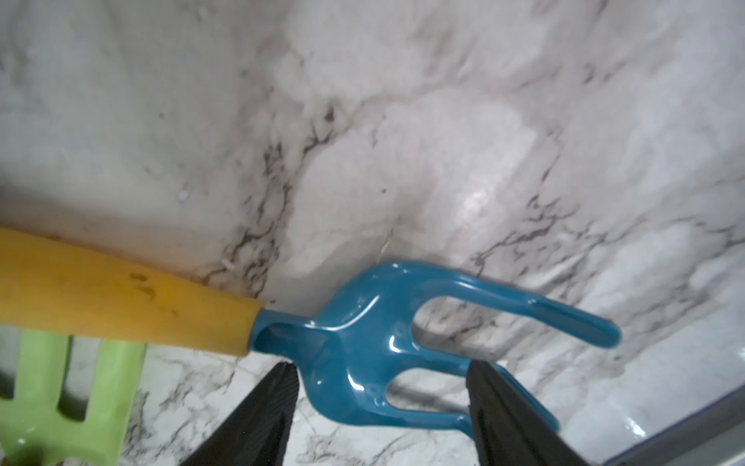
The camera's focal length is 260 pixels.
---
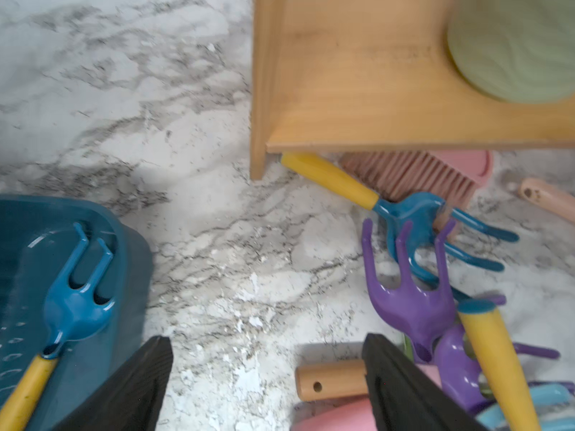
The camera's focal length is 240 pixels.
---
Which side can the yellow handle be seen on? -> left
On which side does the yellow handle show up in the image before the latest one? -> left
